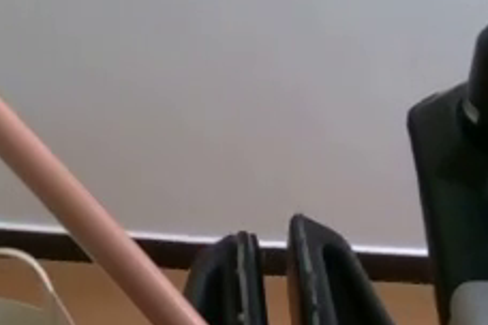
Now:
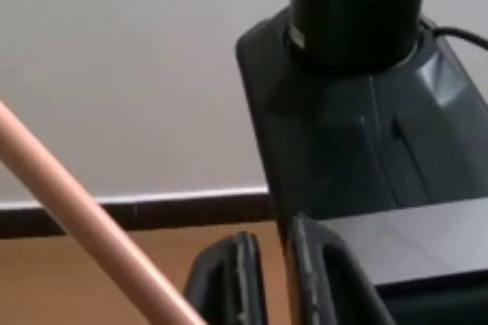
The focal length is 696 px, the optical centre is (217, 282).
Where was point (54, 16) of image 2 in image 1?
[219, 70]
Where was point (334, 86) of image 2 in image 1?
out of view
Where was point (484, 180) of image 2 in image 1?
out of view
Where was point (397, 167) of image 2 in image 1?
out of view
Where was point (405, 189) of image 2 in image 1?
out of view
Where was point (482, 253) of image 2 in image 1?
out of view
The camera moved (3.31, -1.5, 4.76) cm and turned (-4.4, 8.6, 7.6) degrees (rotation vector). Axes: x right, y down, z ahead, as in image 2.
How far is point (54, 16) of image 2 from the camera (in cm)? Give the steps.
Match in image 1: (219, 70)
Lens distortion: small
Without the rotation = (219, 70) rotated by (4.4, -8.6, -7.6) degrees = (80, 15)
Parallax in x = 80 - 54 = 26 px
Pixels from centre = 80 - 217 = -137 px
Depth = (focal length × move right - pixels from centre × move ahead) / parallax = (696 × 3.31 - (-137) × 4.76) / 26 = (2303.76 - (-652.12)) / 26 = 2955.88 / 26 = 113.7 cm
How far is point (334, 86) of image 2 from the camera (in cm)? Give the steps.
Match in image 1: out of view, so can't triangulate
Depth by eye ≈ 44.1 cm
